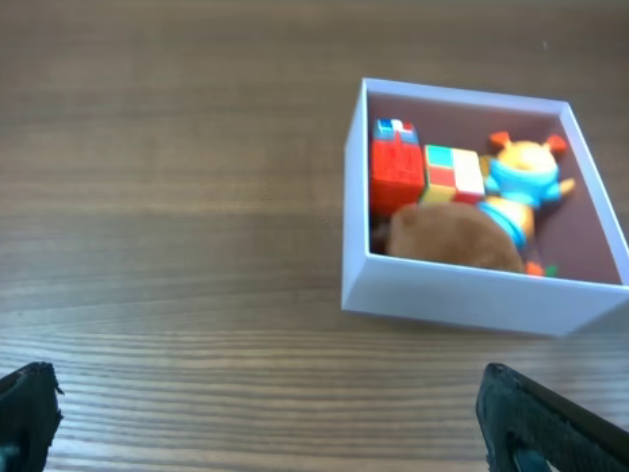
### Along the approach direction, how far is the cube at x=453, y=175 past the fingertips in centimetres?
30.4

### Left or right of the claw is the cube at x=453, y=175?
right

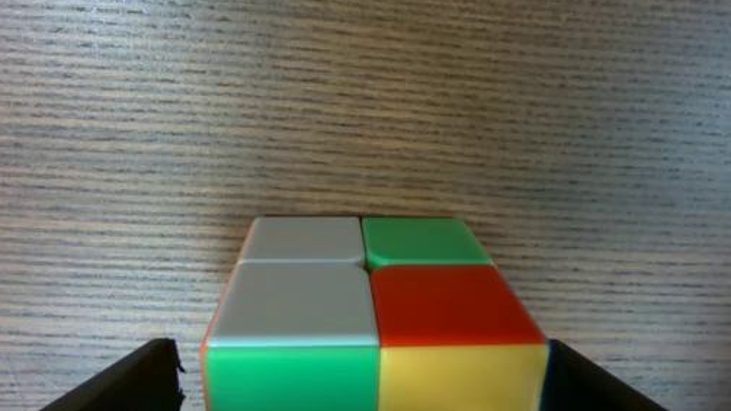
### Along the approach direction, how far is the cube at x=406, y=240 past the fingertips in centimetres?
1.3

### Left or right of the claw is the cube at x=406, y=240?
right

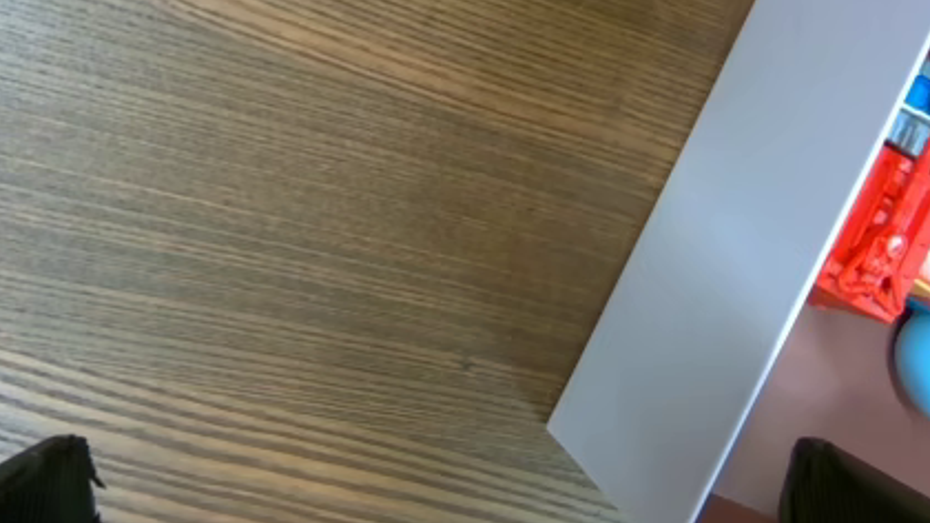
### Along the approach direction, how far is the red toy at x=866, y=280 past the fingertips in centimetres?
11.1

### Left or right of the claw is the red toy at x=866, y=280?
right

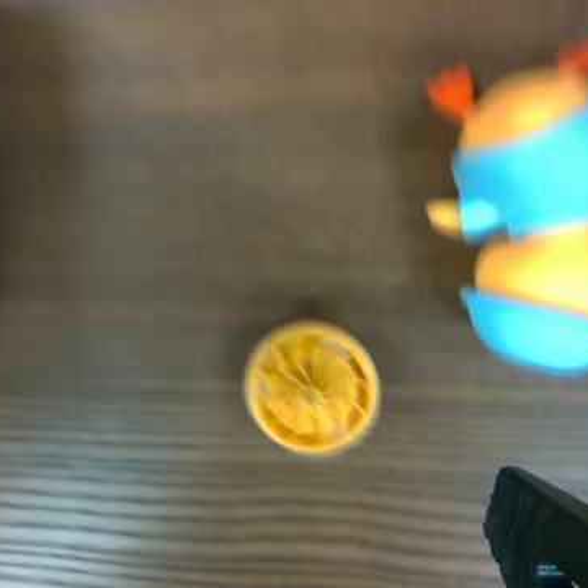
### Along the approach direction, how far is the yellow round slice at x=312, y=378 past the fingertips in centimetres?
9.9

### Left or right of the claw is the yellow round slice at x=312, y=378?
right

